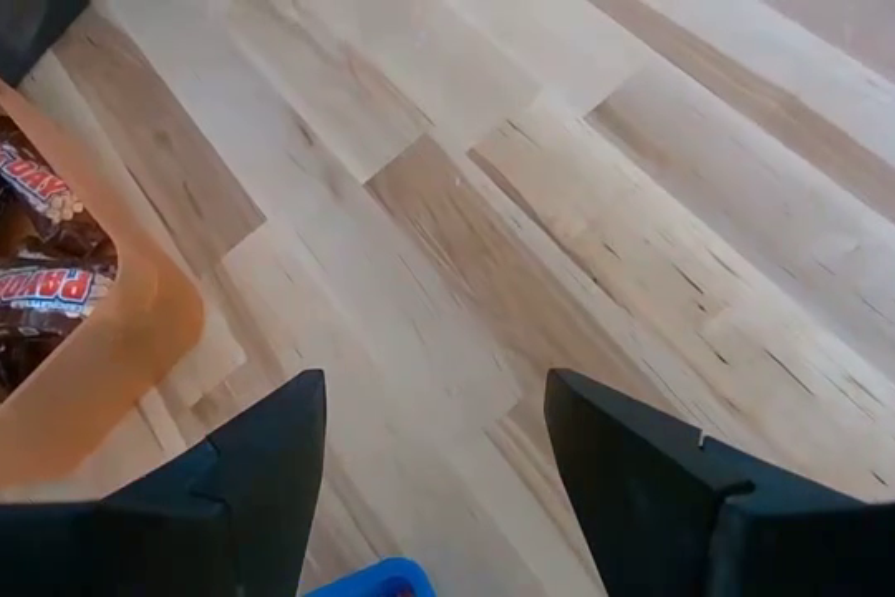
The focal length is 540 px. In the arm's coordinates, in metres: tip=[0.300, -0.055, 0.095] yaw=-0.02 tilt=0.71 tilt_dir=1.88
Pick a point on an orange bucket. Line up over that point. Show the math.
Orange bucket: at (4, 282)
Where the gripper would land: (495, 428)
Gap right in the image ≈ -0.190 m
Gap up in the image ≈ 0.056 m
Image right, in the arm's axes = (cos(yaw), sin(yaw)) = (cos(-0.02), sin(-0.02)) = (1.000, -0.020)
Image up, in the arm's axes = (-sin(yaw), cos(yaw)) = (0.020, 1.000)
Move = gap right × image right + gap up × image up = -0.190 × (1.000, -0.020) + 0.056 × (0.020, 1.000) = (-0.189, 0.060) m
Goal = tip + move = (0.300, -0.055) + (-0.189, 0.060) = (0.111, 0.005) m
Length of the move = √((-0.189)² + 0.060²) = 0.198 m
Lined up before moving (within 0.02 m)? 0.198 ≥ 0.02, so no
